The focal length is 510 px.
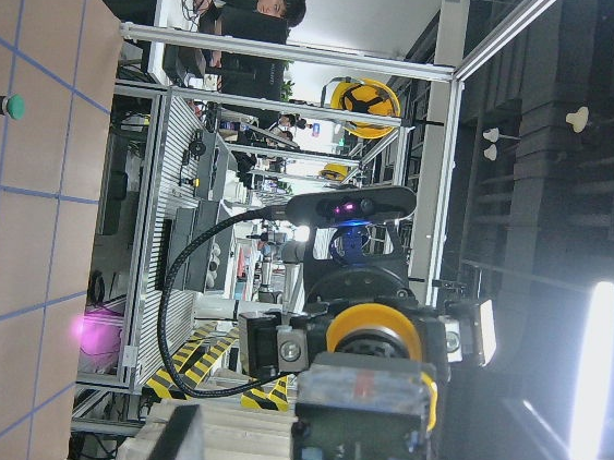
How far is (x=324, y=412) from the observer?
189 mm

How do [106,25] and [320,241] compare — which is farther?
[106,25]

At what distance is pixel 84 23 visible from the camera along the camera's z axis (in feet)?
3.689

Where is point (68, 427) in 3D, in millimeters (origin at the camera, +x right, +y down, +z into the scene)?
(-619, 514, 1307)

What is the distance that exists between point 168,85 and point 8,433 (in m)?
1.435

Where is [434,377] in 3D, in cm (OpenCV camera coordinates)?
(4.9, 5.7, 19.3)

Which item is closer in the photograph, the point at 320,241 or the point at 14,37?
the point at 320,241

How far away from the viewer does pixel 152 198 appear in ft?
6.227

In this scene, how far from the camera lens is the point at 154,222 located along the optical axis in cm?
192.6

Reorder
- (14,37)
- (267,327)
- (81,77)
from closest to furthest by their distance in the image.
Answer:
(267,327), (14,37), (81,77)

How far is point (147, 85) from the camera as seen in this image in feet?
6.320

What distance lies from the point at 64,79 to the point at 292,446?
108.9 cm

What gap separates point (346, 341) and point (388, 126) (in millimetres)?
2127

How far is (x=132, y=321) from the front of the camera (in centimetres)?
185.9

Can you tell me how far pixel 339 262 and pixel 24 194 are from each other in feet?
2.785

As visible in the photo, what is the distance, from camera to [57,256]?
113.8 centimetres

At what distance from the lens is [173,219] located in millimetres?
2146

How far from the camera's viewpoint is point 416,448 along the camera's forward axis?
184mm

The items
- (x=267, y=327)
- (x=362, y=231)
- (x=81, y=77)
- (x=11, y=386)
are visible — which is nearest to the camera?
(x=267, y=327)

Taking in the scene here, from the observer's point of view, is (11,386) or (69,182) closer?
(11,386)

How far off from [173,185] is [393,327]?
1.990 metres

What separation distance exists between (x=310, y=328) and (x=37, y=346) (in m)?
1.043

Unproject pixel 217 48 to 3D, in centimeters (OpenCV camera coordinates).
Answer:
(-24.0, -48.7, 136.0)
